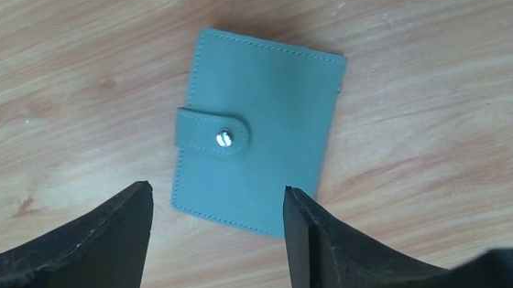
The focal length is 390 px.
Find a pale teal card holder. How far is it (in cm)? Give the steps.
Position in the image: (256, 115)
Edges: (229, 225), (272, 42)
Size in the image = sqrt((272 - 229)**2 + (225 - 42)**2) = 188 px
Real size ~ 10.2 cm
Distance = focal length * real size / size in the image = 390 * 10.2 / 188 = 21.2 cm
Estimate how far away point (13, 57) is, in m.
0.24
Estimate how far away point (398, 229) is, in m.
0.23
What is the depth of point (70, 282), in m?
0.08
